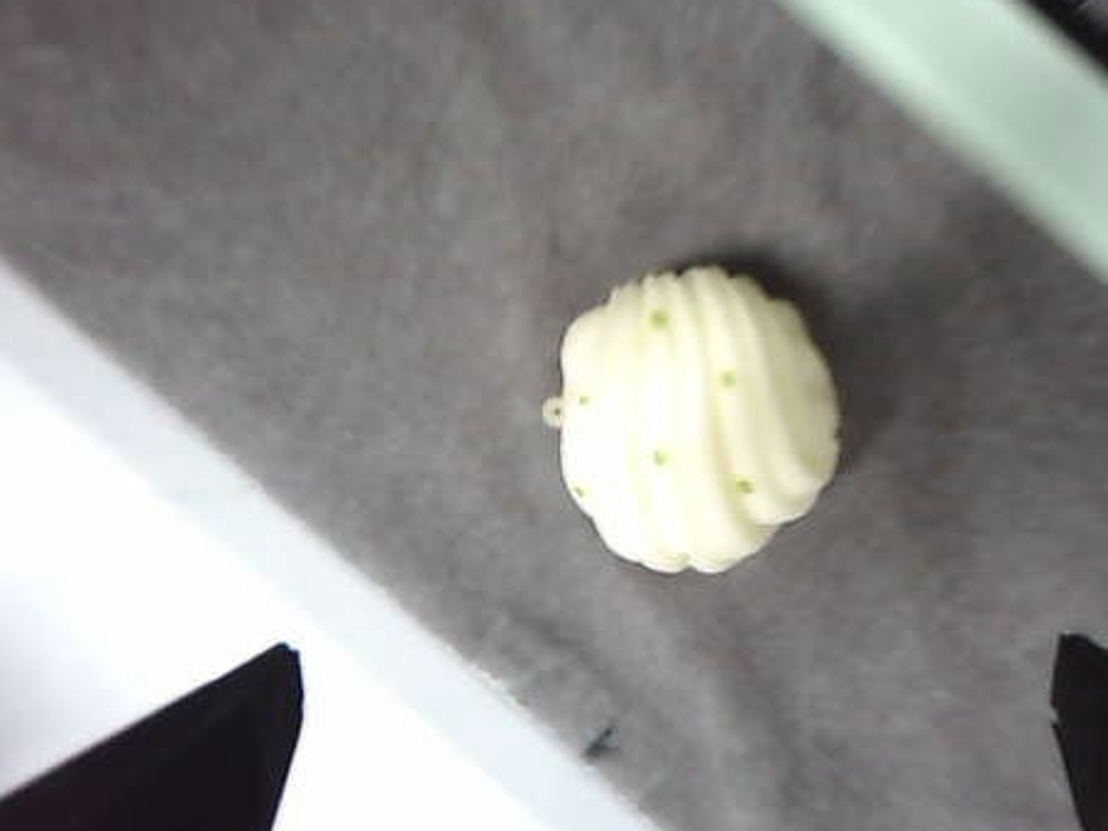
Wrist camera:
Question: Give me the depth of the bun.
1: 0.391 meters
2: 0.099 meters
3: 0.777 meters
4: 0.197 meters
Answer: 4: 0.197 meters

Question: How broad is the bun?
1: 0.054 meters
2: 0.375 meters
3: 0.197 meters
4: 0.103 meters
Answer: 1: 0.054 meters

